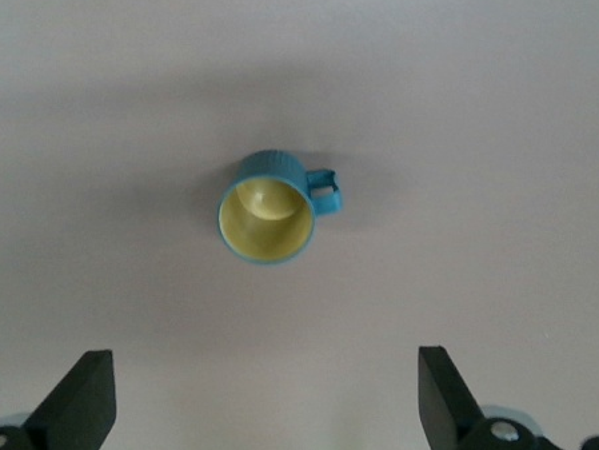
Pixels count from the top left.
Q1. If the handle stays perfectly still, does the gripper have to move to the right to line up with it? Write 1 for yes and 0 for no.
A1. 1

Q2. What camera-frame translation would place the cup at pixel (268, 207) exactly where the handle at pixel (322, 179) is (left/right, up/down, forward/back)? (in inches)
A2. Right by 2.1 inches; up by 1.1 inches; back by 0.8 inches.

